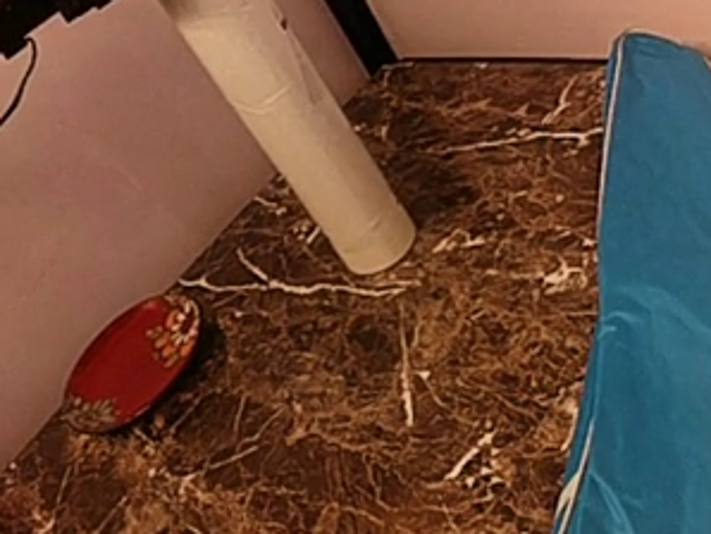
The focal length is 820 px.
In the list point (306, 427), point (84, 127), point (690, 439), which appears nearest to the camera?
point (690, 439)

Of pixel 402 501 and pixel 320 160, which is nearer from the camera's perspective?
pixel 402 501

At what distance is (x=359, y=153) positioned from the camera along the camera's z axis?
603 mm

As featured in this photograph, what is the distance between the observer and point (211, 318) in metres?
0.720

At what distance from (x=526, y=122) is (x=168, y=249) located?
0.396m

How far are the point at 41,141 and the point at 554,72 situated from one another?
1.614 feet

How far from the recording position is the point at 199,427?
0.619 m

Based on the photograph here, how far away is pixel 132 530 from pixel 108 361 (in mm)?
204

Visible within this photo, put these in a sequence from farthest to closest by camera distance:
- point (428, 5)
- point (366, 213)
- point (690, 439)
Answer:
point (428, 5)
point (366, 213)
point (690, 439)

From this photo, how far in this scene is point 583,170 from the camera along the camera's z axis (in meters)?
0.613

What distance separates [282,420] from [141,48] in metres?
0.427

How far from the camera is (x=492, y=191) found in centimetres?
64.8

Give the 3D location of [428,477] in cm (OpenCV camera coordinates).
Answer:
(4.3, 12.7, 47.9)

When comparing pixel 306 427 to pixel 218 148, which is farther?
pixel 218 148

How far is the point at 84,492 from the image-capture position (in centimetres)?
63.2

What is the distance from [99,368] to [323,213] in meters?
0.276

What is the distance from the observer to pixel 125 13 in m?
0.775

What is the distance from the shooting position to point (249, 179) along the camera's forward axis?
35.52 inches

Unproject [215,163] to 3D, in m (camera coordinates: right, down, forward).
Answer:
(-0.151, -0.111, 0.872)

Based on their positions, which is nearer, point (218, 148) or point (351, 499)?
point (351, 499)

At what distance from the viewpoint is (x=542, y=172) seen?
0.636 m

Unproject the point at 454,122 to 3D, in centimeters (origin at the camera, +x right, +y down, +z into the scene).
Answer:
(9.2, -13.5, 75.4)

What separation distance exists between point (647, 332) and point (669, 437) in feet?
0.209
